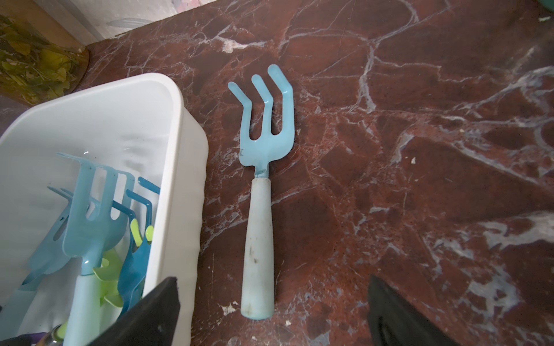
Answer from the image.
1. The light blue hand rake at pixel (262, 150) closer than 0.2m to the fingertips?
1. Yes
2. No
1
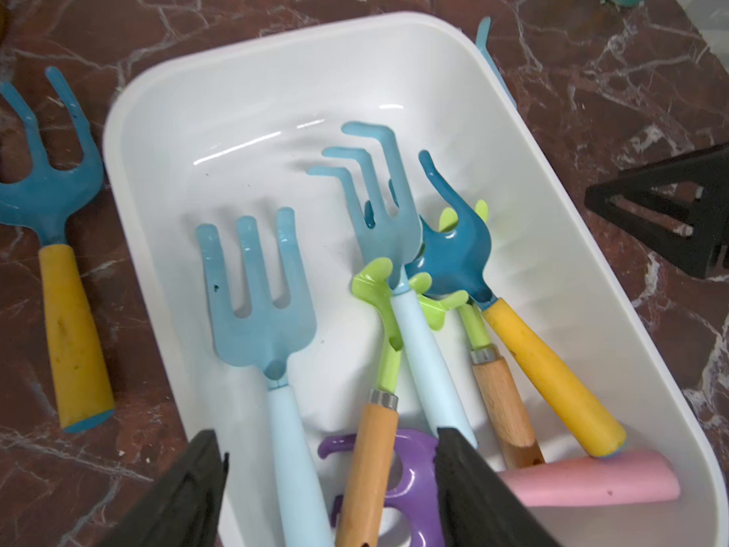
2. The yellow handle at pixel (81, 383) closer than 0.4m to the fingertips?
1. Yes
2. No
1
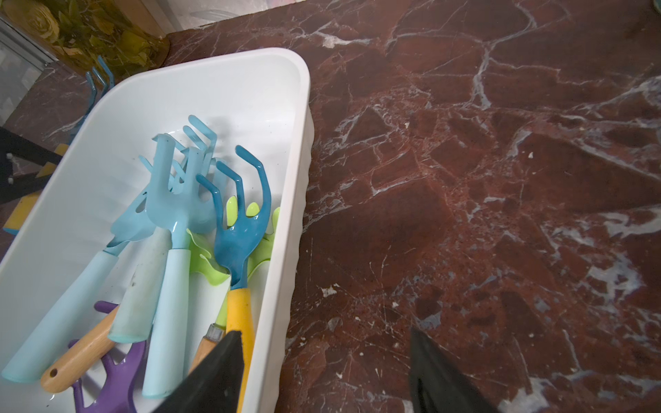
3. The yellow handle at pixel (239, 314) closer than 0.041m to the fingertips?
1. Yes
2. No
2
